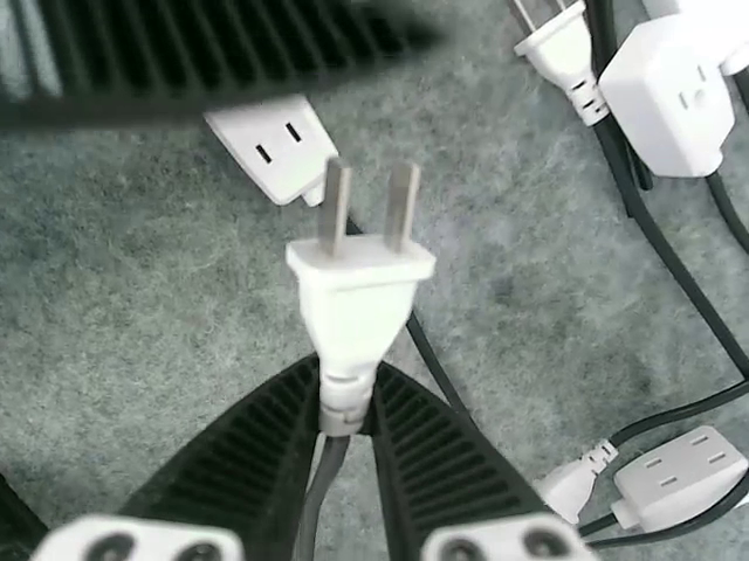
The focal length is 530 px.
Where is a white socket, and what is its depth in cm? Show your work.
Position in the image: (272, 145)
Edge pixels: (245, 172), (317, 116)
Size in the image = sqrt((317 - 245)**2 + (172 - 116)**2) = 91 px
Physical size ~ 2.9 cm
Depth = focal length * physical size / size in the image = 530 * 2.9 / 91 = 16.9 cm
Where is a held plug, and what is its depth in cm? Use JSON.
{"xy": [357, 286], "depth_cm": 10.3}
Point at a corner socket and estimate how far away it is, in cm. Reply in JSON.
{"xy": [679, 473], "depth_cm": 21.7}
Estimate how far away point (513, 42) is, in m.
0.183
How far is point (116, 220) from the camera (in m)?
0.189
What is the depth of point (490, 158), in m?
0.193
